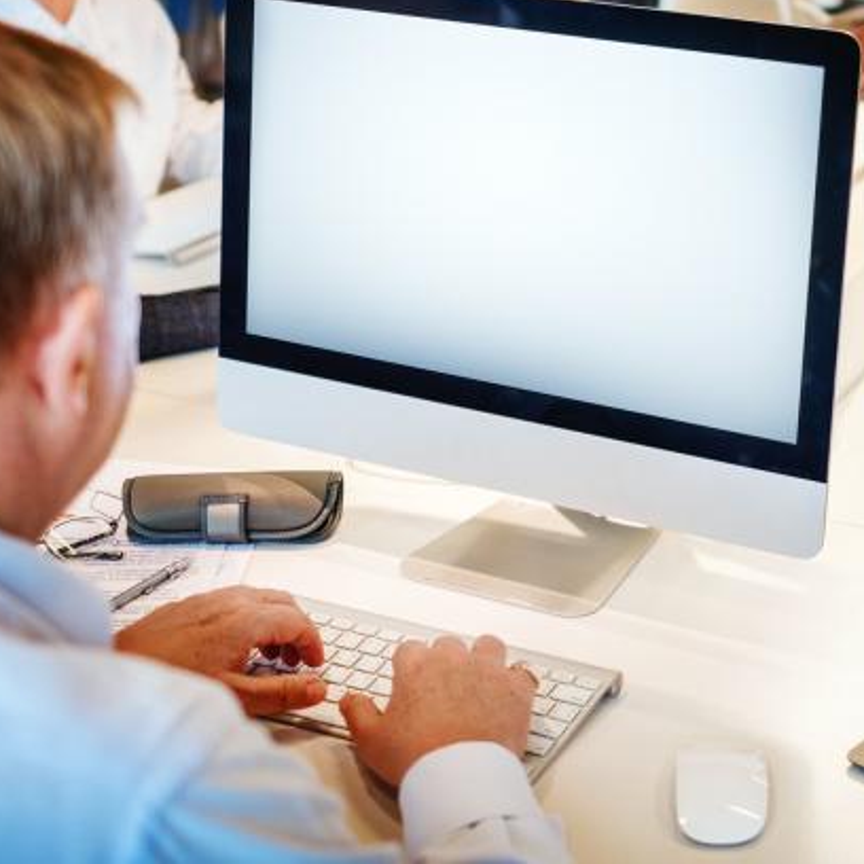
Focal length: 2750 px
distance camera the computer monitor seen at [536, 259]
Measure in m.

about 1.97 m

i need the depth for the monitor stand
Measure in m.

about 2.08 m

the depth at the pen seen at [151, 583]? Measure in m.

about 2.03 m

how far away is the pen seen at [151, 583] from the eyeglasses seen at [85, 534]
Measure in m.

about 0.12 m

The eyeglasses is how far from the camera? Measure in m.

about 2.13 m

In the actual world, the computer monitor seen at [536, 259] is how far from the monitor stand seen at [534, 558]? Measure in m.

about 0.25 m

